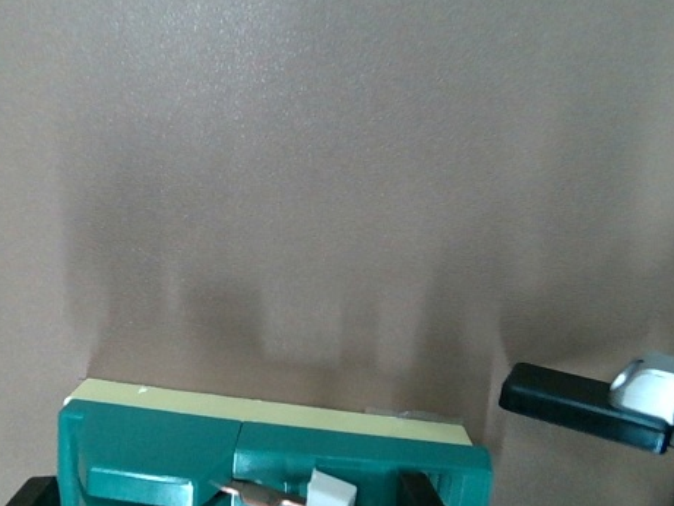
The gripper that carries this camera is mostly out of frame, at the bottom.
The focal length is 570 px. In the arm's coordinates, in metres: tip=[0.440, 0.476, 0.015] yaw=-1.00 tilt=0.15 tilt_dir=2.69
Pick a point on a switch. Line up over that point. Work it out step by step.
Switch: pixel (144, 500)
Where the gripper would land: (227, 483)
Offset right in the image ~ -0.014 m
Offset up in the image ~ 0.014 m, ignoring height (the point only appears below the landing spot because of the viewpoint)
Image right, in the arm's axes = (cos(yaw), sin(yaw)) = (cos(-1.00), sin(-1.00)) = (0.540, -0.841)
Image up, in the arm's axes = (-sin(yaw), cos(yaw)) = (0.841, 0.540)
Move = offset right * image right + offset up * image up = -0.014 * (0.540, -0.841) + 0.014 * (0.841, 0.540) = (0.004, 0.019) m
New position = tip + move = (0.440, 0.476) + (0.004, 0.019) = (0.444, 0.495) m
Distance to move = sqrt(0.004**2 + 0.019**2) = 0.019 m
Lined up already (within 0.02 m)? 0.019 < 0.02, so yes
